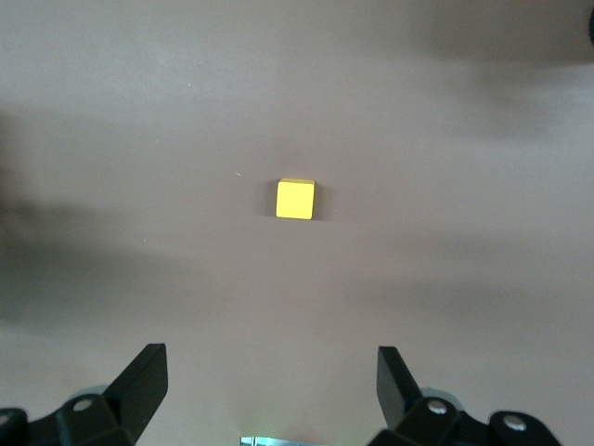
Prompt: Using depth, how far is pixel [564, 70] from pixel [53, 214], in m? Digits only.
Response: 0.79

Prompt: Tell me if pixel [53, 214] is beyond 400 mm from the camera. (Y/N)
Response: Y

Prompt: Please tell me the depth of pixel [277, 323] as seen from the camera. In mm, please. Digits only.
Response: 596

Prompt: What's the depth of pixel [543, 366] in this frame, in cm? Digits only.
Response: 58

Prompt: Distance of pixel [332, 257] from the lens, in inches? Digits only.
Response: 22

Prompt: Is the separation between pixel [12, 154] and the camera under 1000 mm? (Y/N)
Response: Y

